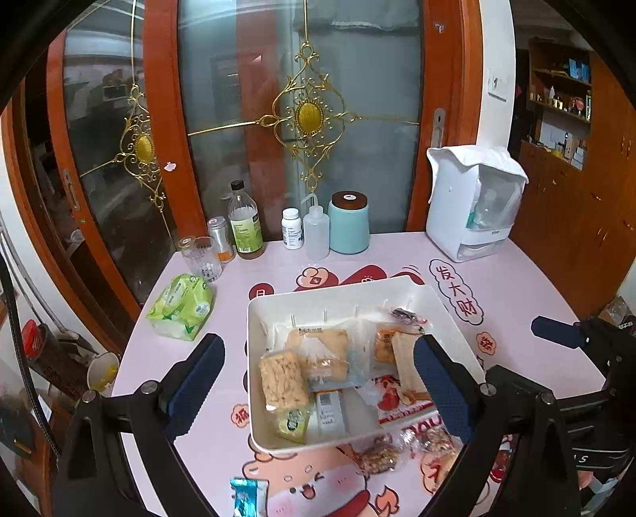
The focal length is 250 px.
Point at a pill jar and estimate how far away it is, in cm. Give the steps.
Location: (292, 229)
Opposite edges: (289, 207), (294, 249)
Apparent span = √((294 − 289)² + (249 − 207)²) = 42 px
Physical span ≈ 10.7 cm
Distance from the camera = focal length × physical span ÷ apparent span = 250 × 10.7 ÷ 42 = 63.7 cm
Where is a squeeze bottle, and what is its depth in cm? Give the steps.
Location: (316, 231)
Opposite edges: (303, 228), (329, 227)
Apparent span = √((329 − 303)² + (228 − 227)²) = 26 px
Physical span ≈ 6.1 cm
Distance from the camera = focal length × physical span ÷ apparent span = 250 × 6.1 ÷ 26 = 58.7 cm
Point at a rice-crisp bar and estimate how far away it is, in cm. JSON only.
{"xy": [283, 378], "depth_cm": 30.7}
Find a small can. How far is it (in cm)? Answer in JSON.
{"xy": [221, 239], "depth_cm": 55.7}
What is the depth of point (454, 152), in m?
0.432
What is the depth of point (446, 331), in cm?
34.5
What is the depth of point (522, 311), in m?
0.432
